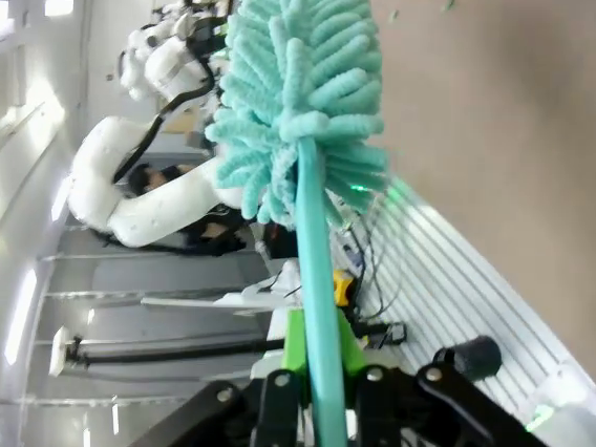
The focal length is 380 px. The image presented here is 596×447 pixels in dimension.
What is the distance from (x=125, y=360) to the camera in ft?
1.735

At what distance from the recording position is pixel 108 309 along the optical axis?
3.207 metres

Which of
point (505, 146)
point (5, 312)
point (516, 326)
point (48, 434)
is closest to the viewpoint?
point (505, 146)

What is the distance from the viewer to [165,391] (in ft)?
8.471

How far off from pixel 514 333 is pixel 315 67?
576 millimetres

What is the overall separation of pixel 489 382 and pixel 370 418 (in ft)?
2.056

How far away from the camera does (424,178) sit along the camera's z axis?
1.841ft

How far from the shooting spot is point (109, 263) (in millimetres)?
3686

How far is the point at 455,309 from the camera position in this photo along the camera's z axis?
676 millimetres

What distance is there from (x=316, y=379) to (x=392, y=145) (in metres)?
0.579

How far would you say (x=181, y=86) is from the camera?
3.015 ft

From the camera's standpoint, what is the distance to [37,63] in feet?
9.701

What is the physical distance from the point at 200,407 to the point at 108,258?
4192 mm

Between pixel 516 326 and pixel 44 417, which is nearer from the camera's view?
pixel 516 326

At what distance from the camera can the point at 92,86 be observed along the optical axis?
16.832 ft

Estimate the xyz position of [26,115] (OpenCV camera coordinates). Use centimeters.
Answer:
(-260.5, -104.5, 285.9)

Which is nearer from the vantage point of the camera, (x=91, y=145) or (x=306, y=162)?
(x=306, y=162)

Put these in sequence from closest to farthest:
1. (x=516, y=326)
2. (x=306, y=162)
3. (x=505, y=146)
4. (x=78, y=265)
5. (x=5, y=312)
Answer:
(x=306, y=162)
(x=505, y=146)
(x=516, y=326)
(x=5, y=312)
(x=78, y=265)

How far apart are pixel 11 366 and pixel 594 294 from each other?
10.989ft

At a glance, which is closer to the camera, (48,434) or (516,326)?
(516,326)

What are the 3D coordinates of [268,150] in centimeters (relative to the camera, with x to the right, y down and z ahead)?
(-1.3, -3.1, 16.0)

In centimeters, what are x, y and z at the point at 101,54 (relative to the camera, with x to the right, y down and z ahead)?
(-306.7, -265.2, 491.4)

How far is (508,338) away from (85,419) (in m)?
2.802
